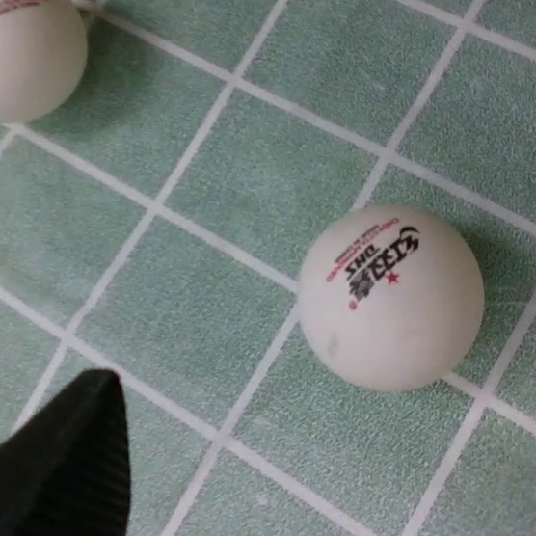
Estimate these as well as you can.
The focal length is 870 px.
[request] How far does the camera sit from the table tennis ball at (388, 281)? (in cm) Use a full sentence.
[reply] Looking through the camera, the table tennis ball at (388, 281) is about 16.9 centimetres away.
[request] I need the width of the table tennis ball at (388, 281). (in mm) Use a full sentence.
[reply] To fit around the table tennis ball at (388, 281), the fingers should spread 38 millimetres.
